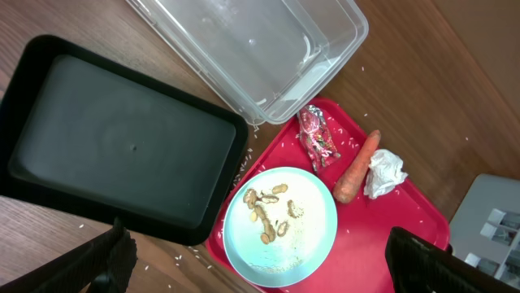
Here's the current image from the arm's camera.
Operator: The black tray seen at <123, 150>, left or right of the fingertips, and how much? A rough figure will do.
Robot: 18 cm left
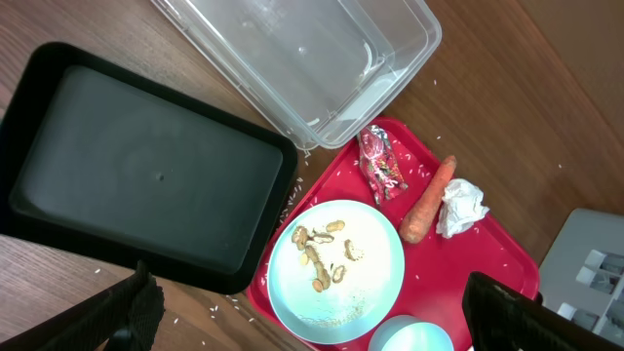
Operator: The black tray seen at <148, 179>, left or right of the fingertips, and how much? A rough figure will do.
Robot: 18 cm left
